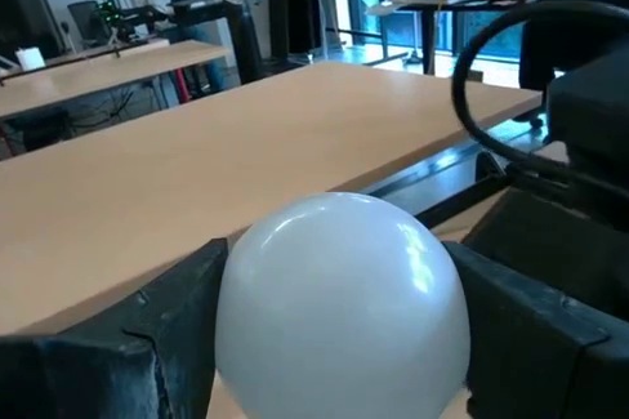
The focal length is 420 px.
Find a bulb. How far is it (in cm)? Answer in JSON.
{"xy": [342, 333], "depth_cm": 7.6}
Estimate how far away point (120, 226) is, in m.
0.604
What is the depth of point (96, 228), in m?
0.614
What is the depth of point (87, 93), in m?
1.871
